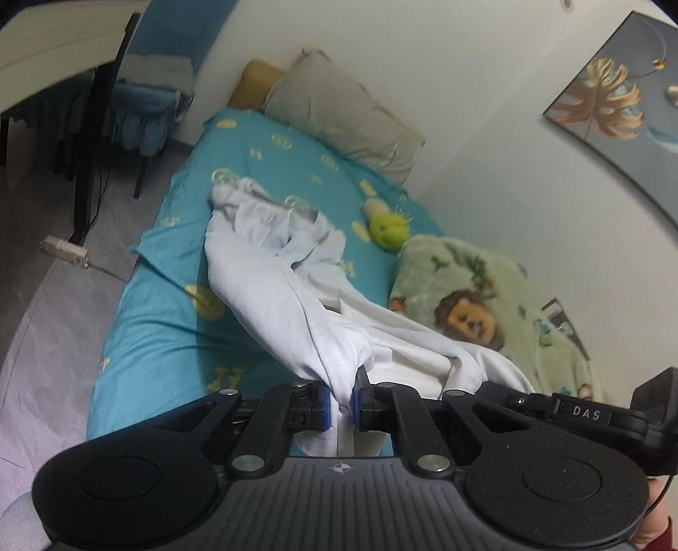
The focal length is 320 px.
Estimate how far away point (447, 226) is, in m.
1.436
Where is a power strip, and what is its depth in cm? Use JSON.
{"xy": [71, 255], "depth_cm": 65.5}
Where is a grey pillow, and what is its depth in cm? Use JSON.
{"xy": [316, 98], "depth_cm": 101.0}
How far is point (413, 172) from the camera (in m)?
1.539
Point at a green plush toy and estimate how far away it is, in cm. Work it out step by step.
Pixel: (389, 228)
Edge pixels: (372, 239), (392, 212)
Size in the image = √((392 - 372)² + (239 - 212)²) = 34 px
Real size ≈ 9.9 cm
Distance from the camera = focal length × real size / size in the image = 320 × 9.9 / 34 = 93.2 cm
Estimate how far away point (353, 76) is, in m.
1.110
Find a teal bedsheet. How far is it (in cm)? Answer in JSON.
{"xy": [175, 347], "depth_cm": 36.8}
